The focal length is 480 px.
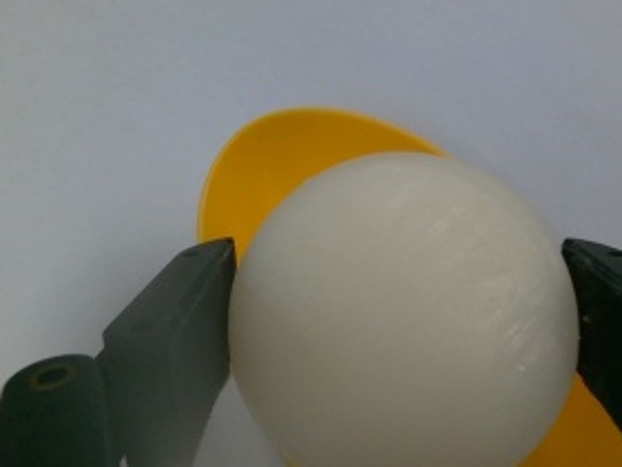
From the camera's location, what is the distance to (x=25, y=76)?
0.752 feet

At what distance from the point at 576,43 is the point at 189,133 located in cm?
16.7

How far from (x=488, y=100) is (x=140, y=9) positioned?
167 mm

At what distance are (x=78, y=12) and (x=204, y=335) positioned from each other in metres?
0.223

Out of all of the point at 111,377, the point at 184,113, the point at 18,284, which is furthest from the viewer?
the point at 184,113

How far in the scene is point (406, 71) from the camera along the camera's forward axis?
0.200m

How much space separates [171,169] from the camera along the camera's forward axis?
0.651ft

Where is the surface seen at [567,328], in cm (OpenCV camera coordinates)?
(4.4, 1.6, 7.7)

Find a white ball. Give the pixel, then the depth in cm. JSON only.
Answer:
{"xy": [401, 328], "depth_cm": 7.2}

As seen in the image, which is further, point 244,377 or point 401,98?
point 401,98

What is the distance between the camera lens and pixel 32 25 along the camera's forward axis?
24.2 centimetres

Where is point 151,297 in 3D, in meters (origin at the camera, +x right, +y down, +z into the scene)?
(-0.025, 0.010, 0.078)

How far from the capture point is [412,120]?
0.191m

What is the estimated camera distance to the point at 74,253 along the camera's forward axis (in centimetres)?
19.0

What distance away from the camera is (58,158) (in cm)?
20.8

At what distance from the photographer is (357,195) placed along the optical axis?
0.081 metres

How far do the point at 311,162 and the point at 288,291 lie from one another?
0.056m

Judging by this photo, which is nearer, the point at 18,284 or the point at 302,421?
the point at 302,421
